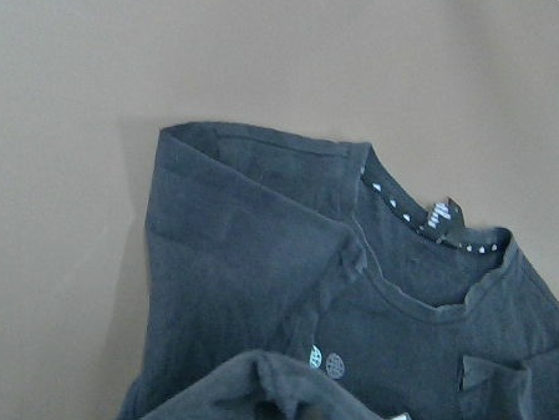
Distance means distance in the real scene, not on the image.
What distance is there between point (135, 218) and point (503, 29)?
18.85 inches

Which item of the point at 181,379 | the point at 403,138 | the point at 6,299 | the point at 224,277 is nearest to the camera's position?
the point at 6,299

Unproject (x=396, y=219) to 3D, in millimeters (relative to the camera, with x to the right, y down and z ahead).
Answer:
(100, 9, 500)

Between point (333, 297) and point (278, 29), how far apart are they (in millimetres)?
219

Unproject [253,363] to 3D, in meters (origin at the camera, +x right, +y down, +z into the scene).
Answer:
(-0.008, 0.044, 0.166)

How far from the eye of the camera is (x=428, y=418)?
0.480m

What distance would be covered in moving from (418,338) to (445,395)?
5.6cm

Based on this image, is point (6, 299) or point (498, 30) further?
point (498, 30)

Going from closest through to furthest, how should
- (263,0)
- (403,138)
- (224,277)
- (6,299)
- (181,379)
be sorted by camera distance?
(6,299), (181,379), (224,277), (263,0), (403,138)

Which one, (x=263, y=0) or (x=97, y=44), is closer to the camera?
(x=97, y=44)

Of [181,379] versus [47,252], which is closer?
[47,252]

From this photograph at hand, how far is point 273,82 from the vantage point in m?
0.459

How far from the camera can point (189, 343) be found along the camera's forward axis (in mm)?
376

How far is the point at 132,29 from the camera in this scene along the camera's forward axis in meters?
0.399

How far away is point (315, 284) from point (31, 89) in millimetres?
241

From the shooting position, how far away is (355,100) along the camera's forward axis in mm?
505

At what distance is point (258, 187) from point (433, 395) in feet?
0.774

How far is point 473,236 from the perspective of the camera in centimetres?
54.9

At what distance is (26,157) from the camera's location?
13.52 inches

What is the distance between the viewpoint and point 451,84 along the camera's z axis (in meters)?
0.580

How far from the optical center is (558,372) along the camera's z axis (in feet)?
1.872

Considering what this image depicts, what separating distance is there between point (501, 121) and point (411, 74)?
13.1 centimetres

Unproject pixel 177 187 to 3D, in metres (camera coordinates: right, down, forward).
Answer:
(-0.067, -0.015, 0.376)
